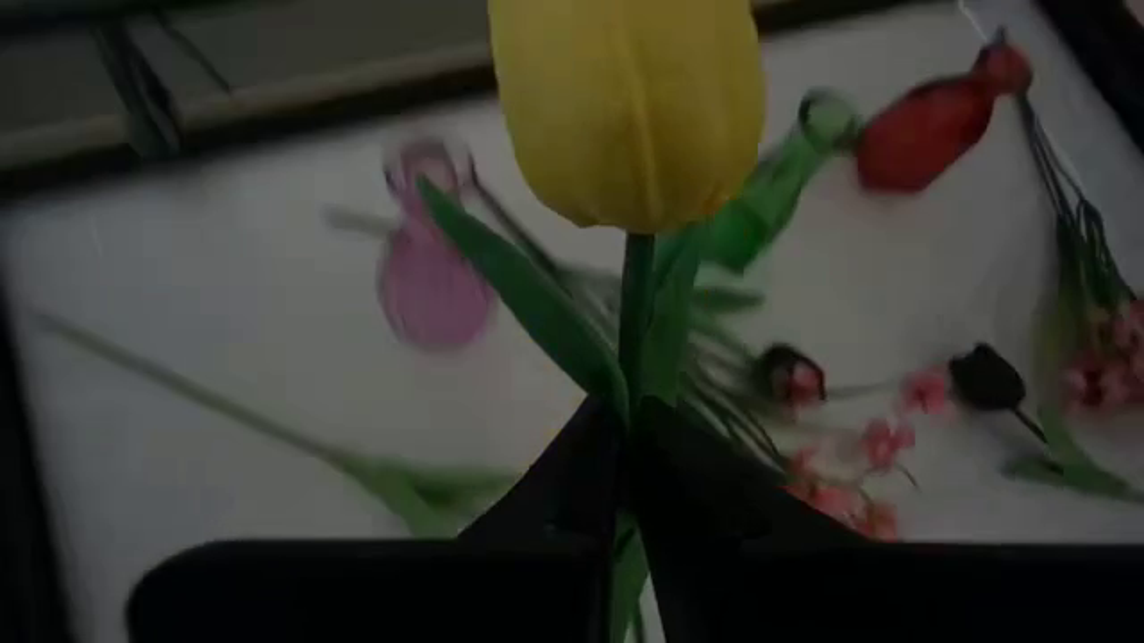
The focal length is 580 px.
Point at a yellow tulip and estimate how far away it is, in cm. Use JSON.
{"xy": [630, 74], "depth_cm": 7.4}
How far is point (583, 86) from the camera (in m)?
0.07
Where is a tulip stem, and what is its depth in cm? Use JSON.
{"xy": [633, 331], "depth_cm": 10.8}
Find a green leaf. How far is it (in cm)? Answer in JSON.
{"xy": [549, 318], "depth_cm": 10.6}
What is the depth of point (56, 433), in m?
0.30
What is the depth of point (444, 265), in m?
0.36
